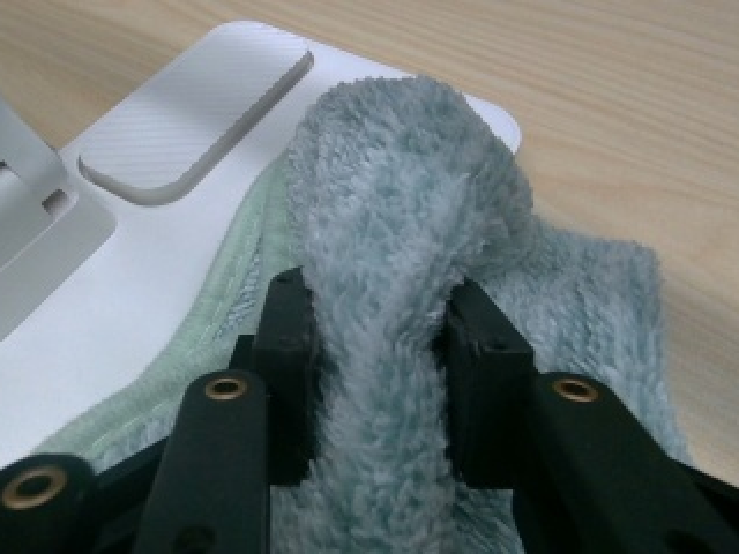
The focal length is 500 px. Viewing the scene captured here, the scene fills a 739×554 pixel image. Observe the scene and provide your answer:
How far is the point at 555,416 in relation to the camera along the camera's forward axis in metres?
0.066

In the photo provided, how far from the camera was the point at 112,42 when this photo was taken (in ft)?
0.685

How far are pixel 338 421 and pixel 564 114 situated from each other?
0.158 metres

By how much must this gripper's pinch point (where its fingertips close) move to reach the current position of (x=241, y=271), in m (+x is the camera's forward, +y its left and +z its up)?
(0.014, 0.032, 0.010)

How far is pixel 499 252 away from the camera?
12.4 centimetres

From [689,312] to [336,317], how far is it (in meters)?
0.107

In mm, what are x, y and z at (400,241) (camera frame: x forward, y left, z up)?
(96, -6, 7)

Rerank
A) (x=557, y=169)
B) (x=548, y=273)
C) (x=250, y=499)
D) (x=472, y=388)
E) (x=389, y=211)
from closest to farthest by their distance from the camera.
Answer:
1. (x=250, y=499)
2. (x=472, y=388)
3. (x=389, y=211)
4. (x=548, y=273)
5. (x=557, y=169)

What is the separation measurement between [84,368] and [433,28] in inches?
7.65

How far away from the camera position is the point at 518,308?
12.0 cm

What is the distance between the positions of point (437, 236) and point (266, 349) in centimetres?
4.2

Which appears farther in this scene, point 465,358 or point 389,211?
point 389,211

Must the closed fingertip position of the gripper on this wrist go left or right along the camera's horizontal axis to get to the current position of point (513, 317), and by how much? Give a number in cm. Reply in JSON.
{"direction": "right", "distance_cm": 3.4}

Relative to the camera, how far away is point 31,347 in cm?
12.4

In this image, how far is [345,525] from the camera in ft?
0.245

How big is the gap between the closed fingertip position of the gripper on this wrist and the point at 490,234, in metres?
0.034

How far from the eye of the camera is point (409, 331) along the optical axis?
89mm

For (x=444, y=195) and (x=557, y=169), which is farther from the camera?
(x=557, y=169)

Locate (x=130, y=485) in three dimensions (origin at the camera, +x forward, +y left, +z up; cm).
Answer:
(6.2, 3.1, -2.7)

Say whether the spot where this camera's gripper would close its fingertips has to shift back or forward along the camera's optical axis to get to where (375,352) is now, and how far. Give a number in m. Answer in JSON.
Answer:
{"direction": "back", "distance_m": 0.028}

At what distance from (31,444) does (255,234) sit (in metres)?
0.072

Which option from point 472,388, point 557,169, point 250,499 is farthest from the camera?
point 557,169

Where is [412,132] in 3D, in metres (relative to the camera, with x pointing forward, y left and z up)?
(0.110, -0.009, 0.031)

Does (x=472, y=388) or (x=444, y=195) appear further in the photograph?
(x=444, y=195)

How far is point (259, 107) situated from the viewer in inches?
6.64

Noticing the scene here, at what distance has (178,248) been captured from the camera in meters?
0.142

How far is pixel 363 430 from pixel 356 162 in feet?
0.184
